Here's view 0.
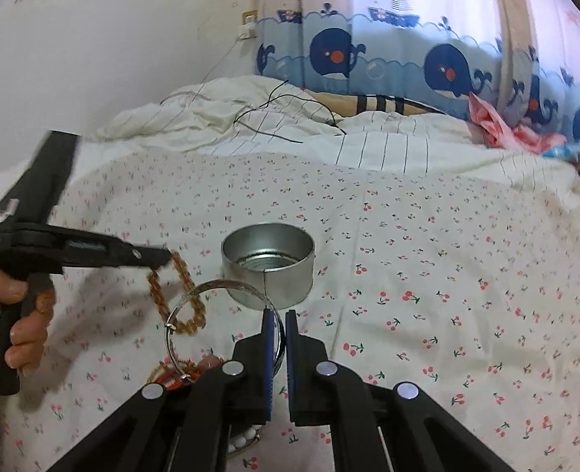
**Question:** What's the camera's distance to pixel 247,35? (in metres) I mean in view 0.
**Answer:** 0.88 m.

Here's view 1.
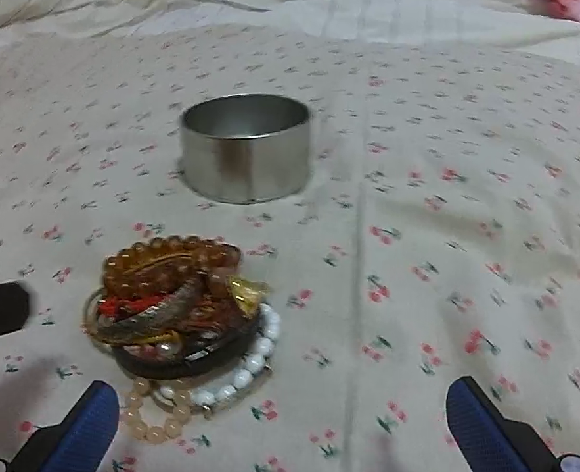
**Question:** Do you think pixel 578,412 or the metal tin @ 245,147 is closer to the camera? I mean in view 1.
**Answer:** Pixel 578,412.

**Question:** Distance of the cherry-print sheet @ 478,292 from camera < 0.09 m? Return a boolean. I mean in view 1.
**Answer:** False

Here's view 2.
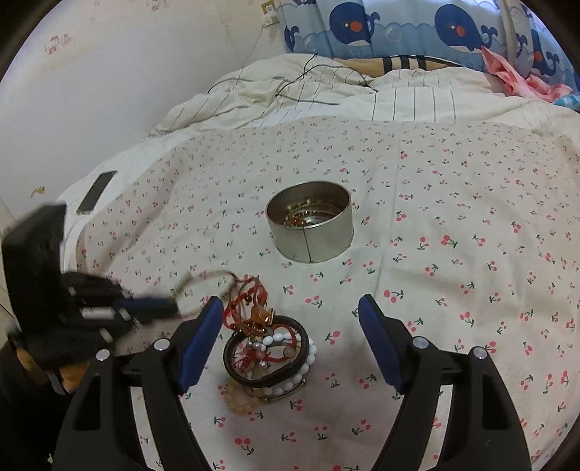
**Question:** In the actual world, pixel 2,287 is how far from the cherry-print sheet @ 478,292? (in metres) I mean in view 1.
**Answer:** 0.23 m.

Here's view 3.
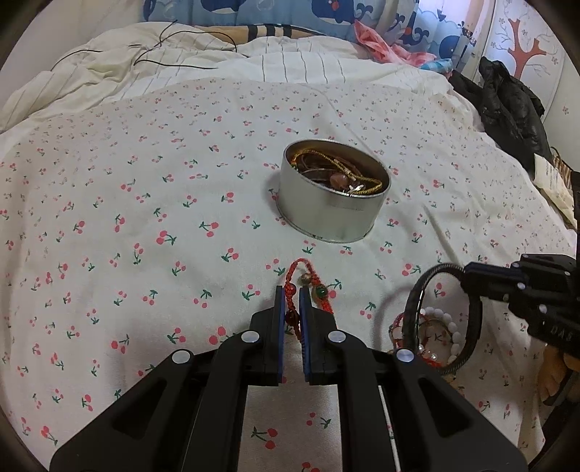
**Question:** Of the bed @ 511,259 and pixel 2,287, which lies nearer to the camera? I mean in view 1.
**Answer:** Pixel 2,287.

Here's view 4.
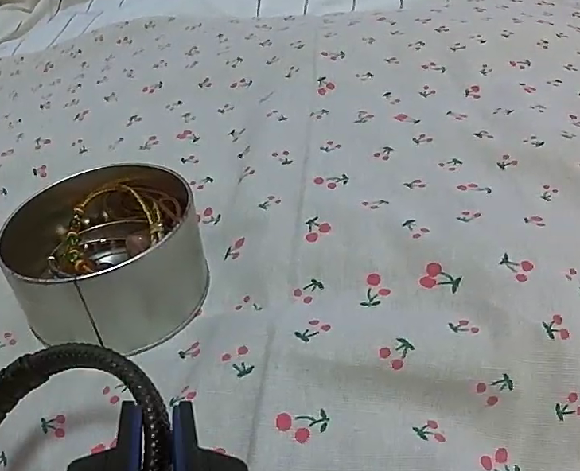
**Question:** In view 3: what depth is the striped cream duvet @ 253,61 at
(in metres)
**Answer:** 0.43 m.

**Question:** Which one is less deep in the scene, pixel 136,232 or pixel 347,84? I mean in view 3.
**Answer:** Pixel 136,232.

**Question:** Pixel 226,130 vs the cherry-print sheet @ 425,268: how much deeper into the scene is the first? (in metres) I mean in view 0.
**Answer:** 0.53 m.

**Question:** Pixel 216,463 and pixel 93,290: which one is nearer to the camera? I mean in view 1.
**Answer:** Pixel 216,463.

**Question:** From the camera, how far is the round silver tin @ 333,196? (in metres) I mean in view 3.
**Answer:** 0.15 m.

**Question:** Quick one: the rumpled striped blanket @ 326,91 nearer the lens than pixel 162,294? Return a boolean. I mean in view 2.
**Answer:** False

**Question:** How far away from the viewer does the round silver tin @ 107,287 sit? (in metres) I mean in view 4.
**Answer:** 0.19 m.

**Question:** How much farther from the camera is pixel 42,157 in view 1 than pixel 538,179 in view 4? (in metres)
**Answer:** 0.09 m.

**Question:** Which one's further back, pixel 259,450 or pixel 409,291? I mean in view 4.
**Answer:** Pixel 409,291.

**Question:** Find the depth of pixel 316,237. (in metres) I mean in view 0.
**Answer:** 0.35 m.

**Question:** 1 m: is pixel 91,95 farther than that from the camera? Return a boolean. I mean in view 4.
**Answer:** False

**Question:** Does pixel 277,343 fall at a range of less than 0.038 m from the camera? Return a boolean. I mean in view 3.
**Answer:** False

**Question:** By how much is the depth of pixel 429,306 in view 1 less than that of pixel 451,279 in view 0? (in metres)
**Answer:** 0.05 m.

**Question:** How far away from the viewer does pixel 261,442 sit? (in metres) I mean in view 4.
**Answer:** 0.16 m.

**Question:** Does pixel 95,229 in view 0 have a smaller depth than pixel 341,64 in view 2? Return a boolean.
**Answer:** True

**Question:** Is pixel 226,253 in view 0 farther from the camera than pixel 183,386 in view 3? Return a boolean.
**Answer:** True

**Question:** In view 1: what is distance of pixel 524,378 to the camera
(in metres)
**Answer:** 0.15 m.

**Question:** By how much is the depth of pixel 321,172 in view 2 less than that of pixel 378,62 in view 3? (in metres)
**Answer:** 0.25 m.

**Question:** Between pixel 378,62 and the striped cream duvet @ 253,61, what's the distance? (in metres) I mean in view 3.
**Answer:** 0.53 m.

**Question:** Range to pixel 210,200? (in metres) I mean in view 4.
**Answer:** 0.28 m.

